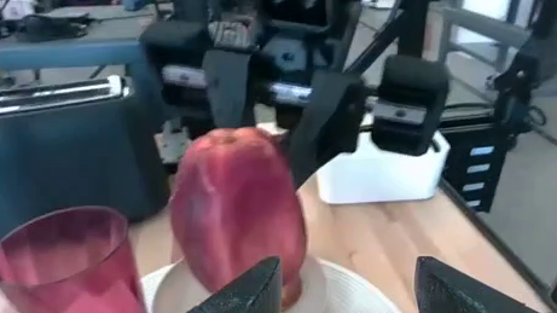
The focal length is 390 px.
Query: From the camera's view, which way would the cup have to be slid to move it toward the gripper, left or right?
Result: Right.
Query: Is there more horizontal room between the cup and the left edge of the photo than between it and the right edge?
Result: No.
